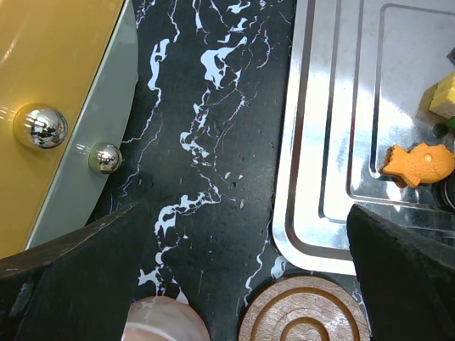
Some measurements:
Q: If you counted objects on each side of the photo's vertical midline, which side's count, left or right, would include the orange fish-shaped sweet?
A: Right.
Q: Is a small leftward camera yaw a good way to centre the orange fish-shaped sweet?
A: No.
